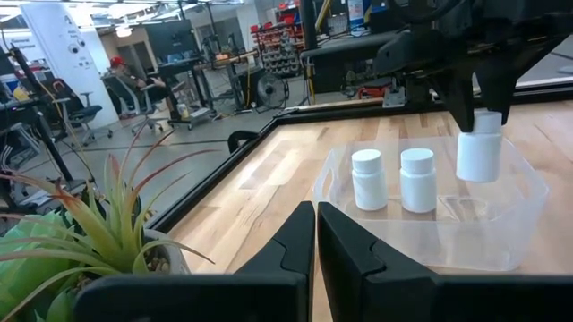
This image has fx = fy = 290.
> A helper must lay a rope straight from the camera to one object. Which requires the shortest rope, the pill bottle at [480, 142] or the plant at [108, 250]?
the plant
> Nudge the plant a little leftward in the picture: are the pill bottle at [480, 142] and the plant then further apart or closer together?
further apart
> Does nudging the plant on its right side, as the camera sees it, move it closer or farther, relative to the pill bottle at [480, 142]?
farther
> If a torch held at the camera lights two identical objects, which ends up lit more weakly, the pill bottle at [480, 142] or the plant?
the pill bottle
